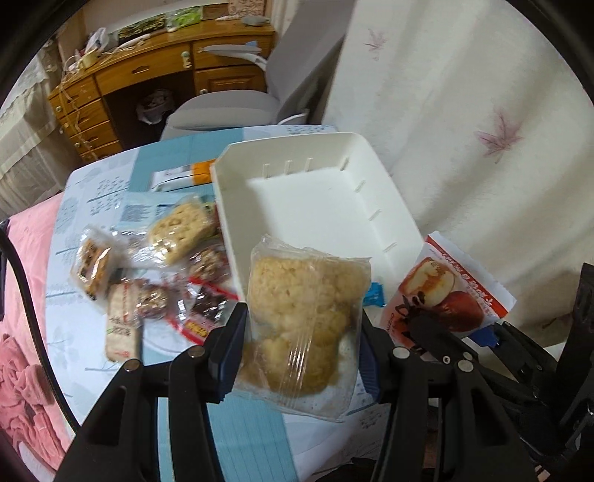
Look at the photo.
<question>Say whether the white curtain at pixel (x=464, y=130) is located less than 37 cm from the camera that shot this.</question>
<answer>yes</answer>
<question>i need the depth for pixel (x=449, y=119)
Tell me briefly.</question>
<answer>Along the camera's viewing axis, pixel (x=449, y=119) is 18.9 cm out.</answer>
<question>how about the white tray at pixel (x=327, y=208), is it farther than 30 cm from the camera</question>
<answer>yes</answer>
<question>Depth to pixel (x=311, y=222), please. Tell me briefly.</question>
<answer>Measured from the camera, pixel (x=311, y=222) is 36.3 cm away.</answer>
<question>Which sits further from the lens, pixel (x=421, y=112) or pixel (x=407, y=359)? Answer in a sentence.</question>
<answer>Depth comparison of pixel (x=407, y=359) and pixel (x=421, y=112): the farther is pixel (x=421, y=112).</answer>
<question>Find the distance between pixel (x=396, y=252) and the camera. Tell me briefly.</question>
<answer>The distance between the lens and pixel (x=396, y=252) is 33.7 cm.</answer>
<question>how far the white curtain at pixel (x=464, y=130) from the white tray at pixel (x=327, y=208)
Answer in a sentence.</question>
<answer>A straight line from the white curtain at pixel (x=464, y=130) to the white tray at pixel (x=327, y=208) would be 25.1 cm long.</answer>
<question>Please compare pixel (x=297, y=228) and pixel (x=261, y=66) and say which is nearer to the camera. Answer in a sentence.</question>
<answer>When pixel (x=297, y=228) and pixel (x=261, y=66) are compared by distance to the camera, the closer is pixel (x=297, y=228).</answer>
